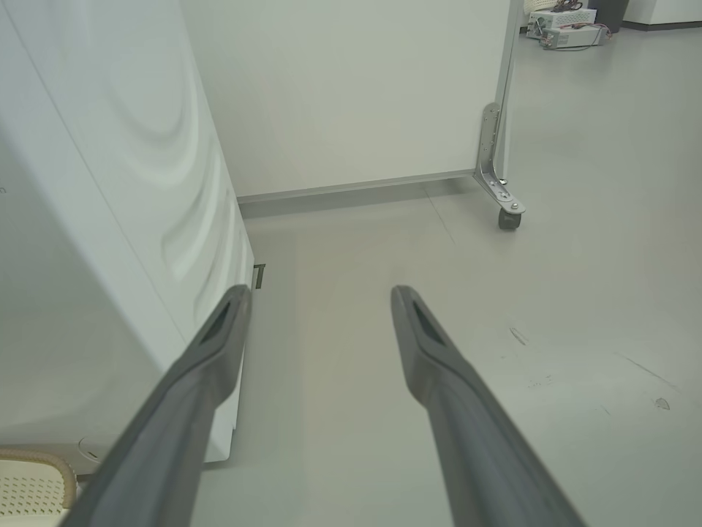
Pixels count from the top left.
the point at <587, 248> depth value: 84.3 cm
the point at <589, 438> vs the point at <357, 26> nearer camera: the point at <589, 438>
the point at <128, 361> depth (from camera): 30.8 cm
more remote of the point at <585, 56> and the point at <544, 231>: the point at <585, 56>
